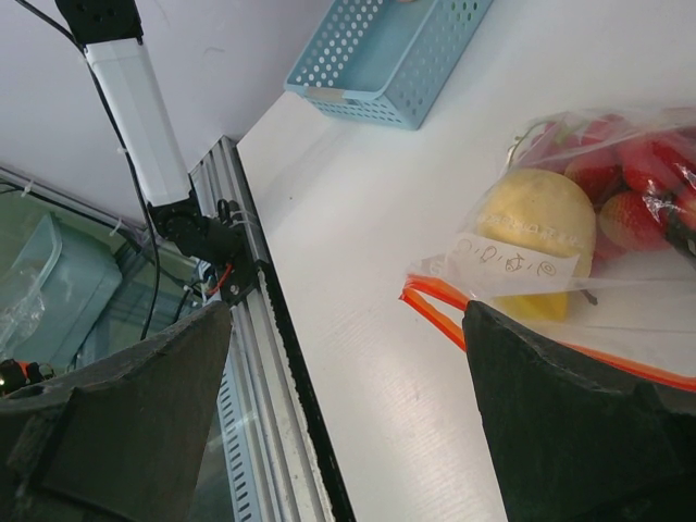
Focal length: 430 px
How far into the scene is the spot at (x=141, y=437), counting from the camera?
8.4cm

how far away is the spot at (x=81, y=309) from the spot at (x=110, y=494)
93.7cm

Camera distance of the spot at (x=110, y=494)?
7.4cm

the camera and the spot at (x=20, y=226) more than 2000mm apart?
No

